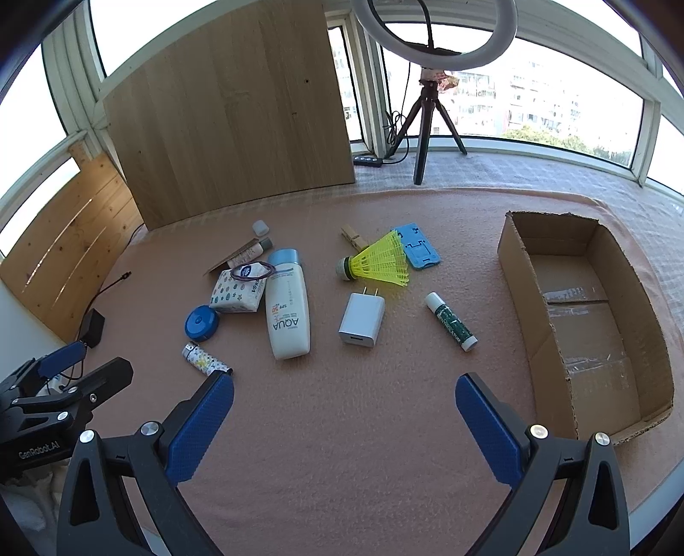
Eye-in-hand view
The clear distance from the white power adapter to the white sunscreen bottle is 3 cm.
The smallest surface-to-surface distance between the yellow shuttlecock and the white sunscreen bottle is 4 cm.
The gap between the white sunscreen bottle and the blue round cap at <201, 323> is 8 cm.
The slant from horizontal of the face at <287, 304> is 7 degrees.
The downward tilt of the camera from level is 47 degrees.
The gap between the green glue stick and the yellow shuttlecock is 3 cm.
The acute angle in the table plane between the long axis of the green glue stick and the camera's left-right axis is 65 degrees.
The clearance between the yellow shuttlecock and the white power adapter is 2 cm.
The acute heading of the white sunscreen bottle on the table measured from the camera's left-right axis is 81 degrees.
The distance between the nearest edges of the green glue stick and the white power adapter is 4 cm.
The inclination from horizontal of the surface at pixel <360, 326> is 1 degree.
